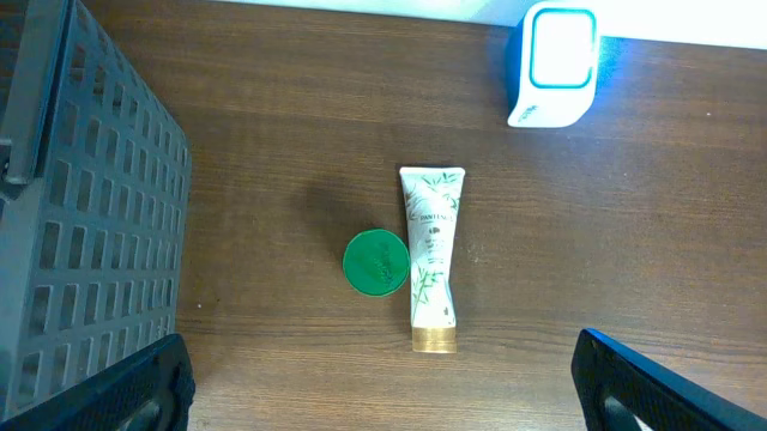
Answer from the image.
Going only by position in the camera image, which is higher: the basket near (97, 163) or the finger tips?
The basket near (97, 163).
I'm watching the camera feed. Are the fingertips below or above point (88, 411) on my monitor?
Above.
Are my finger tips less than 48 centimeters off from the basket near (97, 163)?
Yes.
